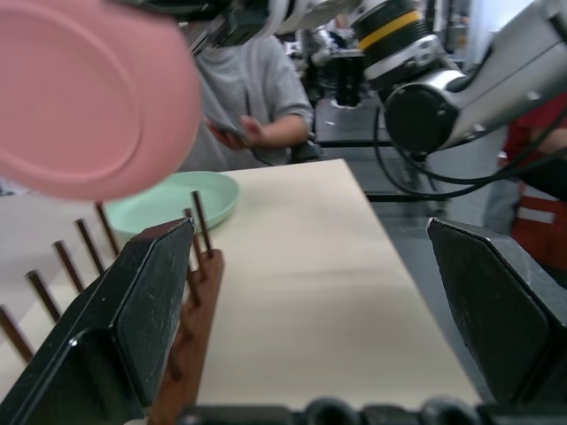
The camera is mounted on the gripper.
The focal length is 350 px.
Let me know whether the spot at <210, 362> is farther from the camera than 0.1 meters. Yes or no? Yes
